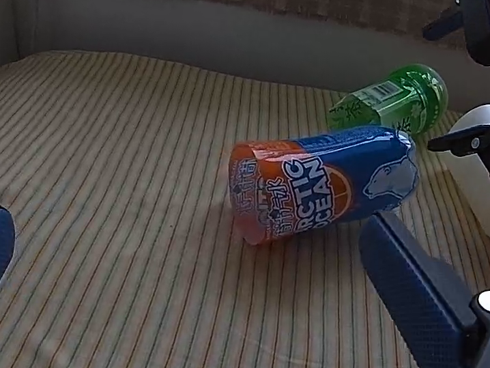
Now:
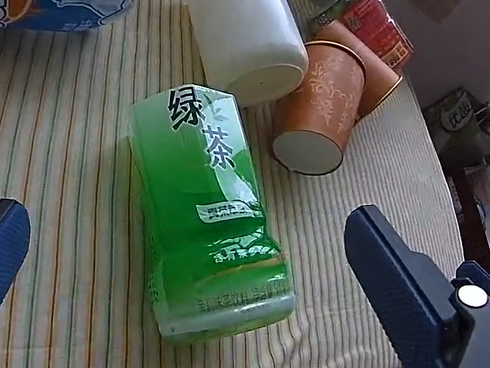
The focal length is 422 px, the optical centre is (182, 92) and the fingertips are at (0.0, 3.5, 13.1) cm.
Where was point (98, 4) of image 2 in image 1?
[397, 189]
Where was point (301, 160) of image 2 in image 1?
out of view
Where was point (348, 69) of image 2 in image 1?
out of view
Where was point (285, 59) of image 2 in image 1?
out of view
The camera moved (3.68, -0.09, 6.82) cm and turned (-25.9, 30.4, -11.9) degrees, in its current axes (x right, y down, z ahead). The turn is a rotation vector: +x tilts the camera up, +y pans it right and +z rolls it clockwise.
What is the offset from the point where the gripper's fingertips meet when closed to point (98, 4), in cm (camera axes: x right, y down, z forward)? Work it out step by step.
Same point in image 1: (397, 189)
Lens distortion: too large to triangulate
Estimated depth ~ 21.9 cm
Right of the camera ~ -4.5 cm
Down from the camera ~ -4.7 cm
From the fingertips = (right, down, depth) - fingertips = (-4.5, -4.7, 21.9) - (0.0, 3.5, 13.1) = (-4.5, -8.2, 8.8) cm
If I closed now, would that point be between the fingertips? no
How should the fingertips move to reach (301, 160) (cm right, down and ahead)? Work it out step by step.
Same point in image 1: out of view, so can't triangulate
Estimated depth ~ 29.6 cm
Right of the camera ~ 8.7 cm
Down from the camera ~ 4.9 cm
From the fingertips = (right, down, depth) - fingertips = (8.7, 4.9, 29.6) - (0.0, 3.5, 13.1) = (8.7, 1.4, 16.5) cm
If I closed now, would that point be between the fingertips? no
